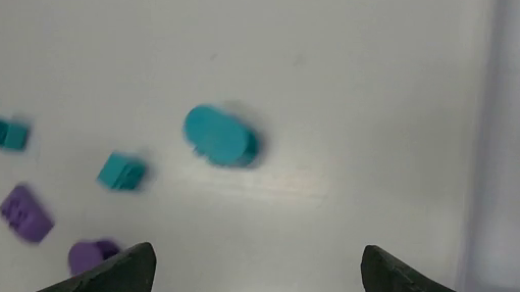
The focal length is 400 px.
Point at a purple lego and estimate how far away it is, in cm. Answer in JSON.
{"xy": [21, 210], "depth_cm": 41.0}
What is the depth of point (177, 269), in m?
0.380
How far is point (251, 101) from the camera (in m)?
0.361
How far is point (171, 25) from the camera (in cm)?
38.4
